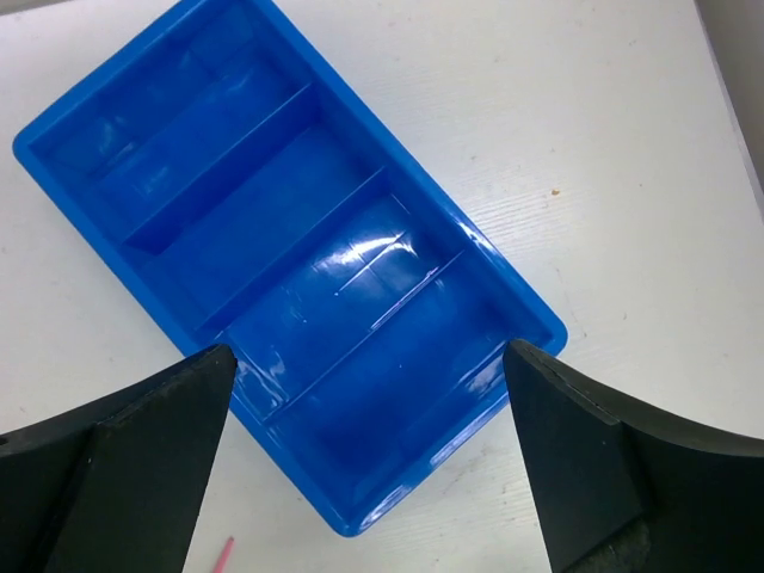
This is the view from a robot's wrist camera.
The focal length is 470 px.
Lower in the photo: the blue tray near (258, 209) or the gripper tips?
the gripper tips
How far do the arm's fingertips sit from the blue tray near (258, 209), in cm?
approx. 27.1cm
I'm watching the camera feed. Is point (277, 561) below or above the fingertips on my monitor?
below
